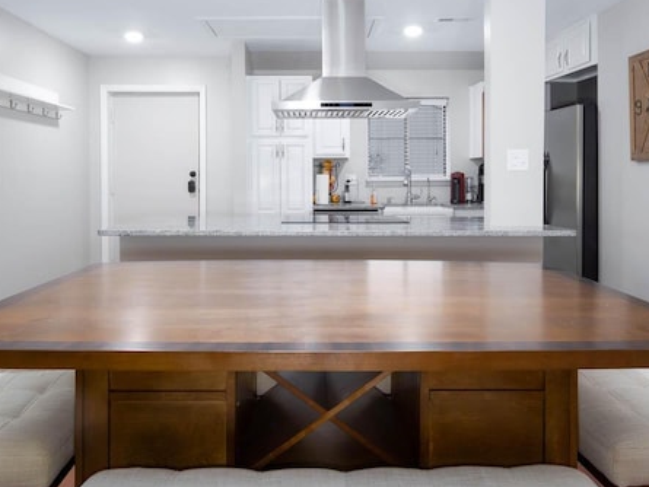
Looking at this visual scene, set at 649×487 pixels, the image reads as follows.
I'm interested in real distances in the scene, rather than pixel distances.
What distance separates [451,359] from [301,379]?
918 mm

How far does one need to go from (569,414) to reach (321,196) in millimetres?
4940

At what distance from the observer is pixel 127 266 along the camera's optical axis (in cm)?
224

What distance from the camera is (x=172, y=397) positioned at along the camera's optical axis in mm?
1346

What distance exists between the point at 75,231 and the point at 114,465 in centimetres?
502

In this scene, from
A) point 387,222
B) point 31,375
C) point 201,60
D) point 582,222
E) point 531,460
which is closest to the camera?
point 531,460

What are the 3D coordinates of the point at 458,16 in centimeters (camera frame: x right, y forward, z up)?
(100, 484, 168)

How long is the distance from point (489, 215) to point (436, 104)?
2844mm

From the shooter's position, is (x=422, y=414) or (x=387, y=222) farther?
(x=387, y=222)

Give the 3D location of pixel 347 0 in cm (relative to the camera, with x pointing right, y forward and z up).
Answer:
(14, 404, 151)

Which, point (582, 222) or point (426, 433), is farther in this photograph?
point (582, 222)

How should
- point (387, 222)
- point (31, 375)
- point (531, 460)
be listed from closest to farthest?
point (531, 460) → point (31, 375) → point (387, 222)

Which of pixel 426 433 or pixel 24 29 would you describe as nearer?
pixel 426 433

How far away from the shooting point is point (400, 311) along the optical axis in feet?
4.44

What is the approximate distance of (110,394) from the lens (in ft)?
4.39

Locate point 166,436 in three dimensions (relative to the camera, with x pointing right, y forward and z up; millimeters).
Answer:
(-327, 1342, -401)

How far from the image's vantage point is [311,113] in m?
4.11

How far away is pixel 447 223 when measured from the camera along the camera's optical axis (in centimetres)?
364

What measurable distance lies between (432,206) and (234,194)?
191 centimetres

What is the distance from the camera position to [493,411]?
137 centimetres

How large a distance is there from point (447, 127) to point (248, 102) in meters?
1.98

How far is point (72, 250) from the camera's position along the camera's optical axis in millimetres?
5902

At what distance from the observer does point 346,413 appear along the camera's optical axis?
1664 millimetres
